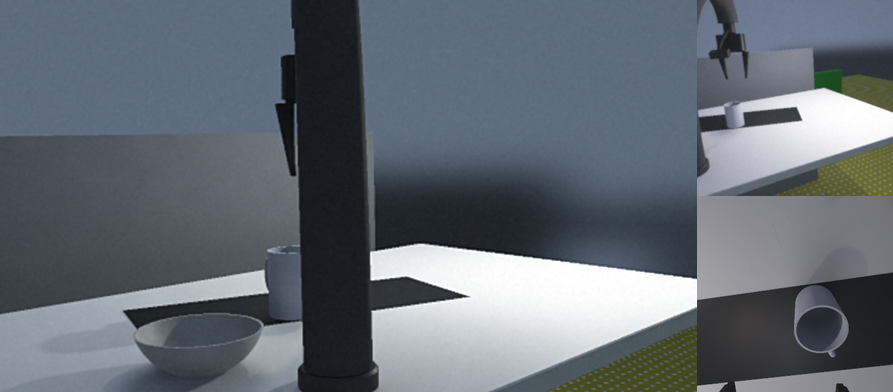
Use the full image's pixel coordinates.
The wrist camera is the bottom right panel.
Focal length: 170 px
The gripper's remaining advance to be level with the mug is 20.7 centimetres.
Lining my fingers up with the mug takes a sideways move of 4.9 centimetres right.
